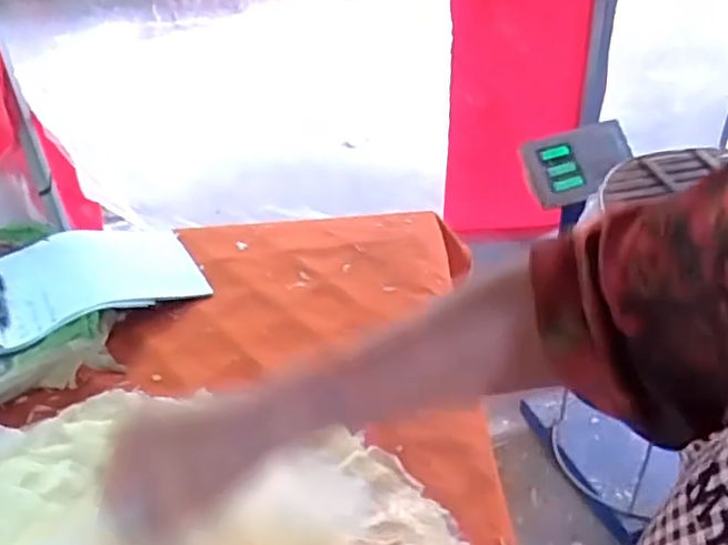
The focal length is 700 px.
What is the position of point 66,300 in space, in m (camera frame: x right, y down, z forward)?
(-0.393, 0.037, 0.895)

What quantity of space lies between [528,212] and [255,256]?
126.6cm

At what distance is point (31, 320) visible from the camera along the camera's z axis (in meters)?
0.88

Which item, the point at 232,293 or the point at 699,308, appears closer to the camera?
the point at 699,308

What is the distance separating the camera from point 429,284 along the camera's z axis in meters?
0.95

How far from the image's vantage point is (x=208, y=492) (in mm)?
403

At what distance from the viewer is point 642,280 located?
353mm

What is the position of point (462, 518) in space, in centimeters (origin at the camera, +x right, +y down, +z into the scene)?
(9.0, 22.8, 64.8)

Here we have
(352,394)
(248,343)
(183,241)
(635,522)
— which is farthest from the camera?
(635,522)

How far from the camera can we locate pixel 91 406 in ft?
2.45

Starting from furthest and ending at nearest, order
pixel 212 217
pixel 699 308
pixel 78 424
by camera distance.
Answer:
pixel 212 217 → pixel 78 424 → pixel 699 308

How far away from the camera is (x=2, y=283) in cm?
94.8

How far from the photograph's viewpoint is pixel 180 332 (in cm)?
90.5

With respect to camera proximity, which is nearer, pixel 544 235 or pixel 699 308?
pixel 699 308

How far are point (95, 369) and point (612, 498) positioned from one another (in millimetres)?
1104

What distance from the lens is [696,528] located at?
283 mm

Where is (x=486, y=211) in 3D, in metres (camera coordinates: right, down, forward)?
(0.359, -0.180, 2.102)

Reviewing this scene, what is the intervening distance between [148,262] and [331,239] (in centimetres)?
27.2

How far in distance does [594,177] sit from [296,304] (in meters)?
0.86

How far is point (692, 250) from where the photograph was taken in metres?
0.32

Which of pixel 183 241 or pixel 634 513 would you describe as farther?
pixel 634 513

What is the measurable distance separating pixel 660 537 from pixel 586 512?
4.289 ft

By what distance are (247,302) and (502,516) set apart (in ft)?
1.44
